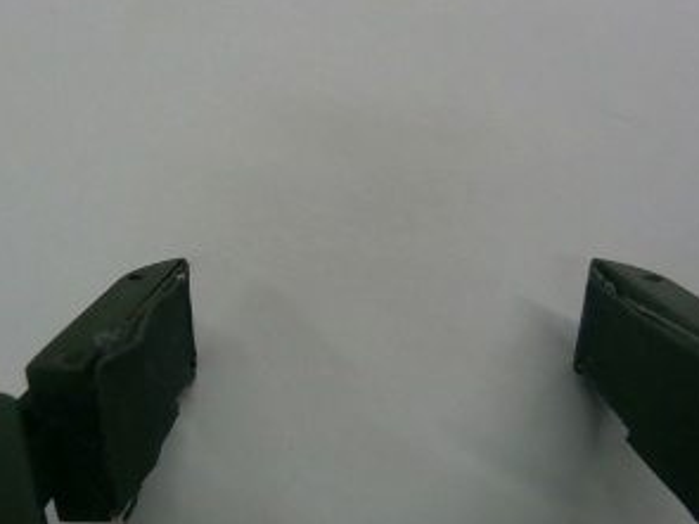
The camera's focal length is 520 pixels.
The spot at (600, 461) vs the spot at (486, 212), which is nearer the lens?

It's the spot at (600, 461).

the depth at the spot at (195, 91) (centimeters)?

14.2 centimeters from the camera.

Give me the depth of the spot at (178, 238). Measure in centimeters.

Approximately 12.5 centimeters.

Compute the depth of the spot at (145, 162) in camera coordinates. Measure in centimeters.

13.0 centimeters from the camera.

